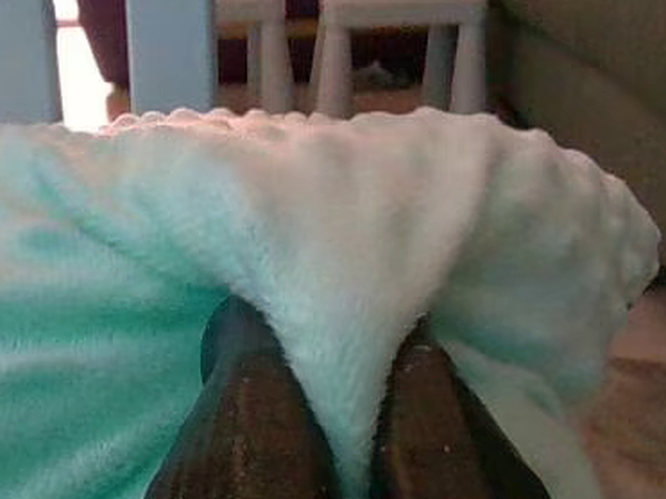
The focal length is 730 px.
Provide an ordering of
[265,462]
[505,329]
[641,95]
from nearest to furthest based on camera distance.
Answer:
1. [265,462]
2. [505,329]
3. [641,95]

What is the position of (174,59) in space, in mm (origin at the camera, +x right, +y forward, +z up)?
(-81, 366, 96)

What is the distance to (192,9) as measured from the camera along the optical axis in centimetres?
36.1

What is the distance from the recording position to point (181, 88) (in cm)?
36.9

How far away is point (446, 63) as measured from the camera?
4.762 feet

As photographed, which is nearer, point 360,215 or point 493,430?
point 493,430

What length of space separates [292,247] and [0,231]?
0.203ft

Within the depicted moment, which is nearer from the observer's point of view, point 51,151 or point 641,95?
point 51,151

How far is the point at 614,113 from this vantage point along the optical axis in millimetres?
932

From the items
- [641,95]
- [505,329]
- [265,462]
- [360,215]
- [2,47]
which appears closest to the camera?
[265,462]

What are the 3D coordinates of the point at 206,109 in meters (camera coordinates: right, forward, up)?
(-0.065, 0.372, 0.072)

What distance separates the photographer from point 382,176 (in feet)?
0.36

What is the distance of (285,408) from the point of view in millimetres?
67

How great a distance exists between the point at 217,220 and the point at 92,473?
3.7 centimetres

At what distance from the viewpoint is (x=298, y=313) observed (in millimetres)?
77

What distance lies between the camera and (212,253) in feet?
0.31

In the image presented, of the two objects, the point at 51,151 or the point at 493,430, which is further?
the point at 51,151

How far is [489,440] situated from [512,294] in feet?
0.19

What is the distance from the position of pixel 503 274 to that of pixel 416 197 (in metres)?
0.02

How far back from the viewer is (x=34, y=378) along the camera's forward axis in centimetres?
9.7

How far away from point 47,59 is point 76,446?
0.33 m

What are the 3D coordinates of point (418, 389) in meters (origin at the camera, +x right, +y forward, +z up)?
(0.008, 0.071, -0.014)

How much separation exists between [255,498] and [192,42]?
33.5cm
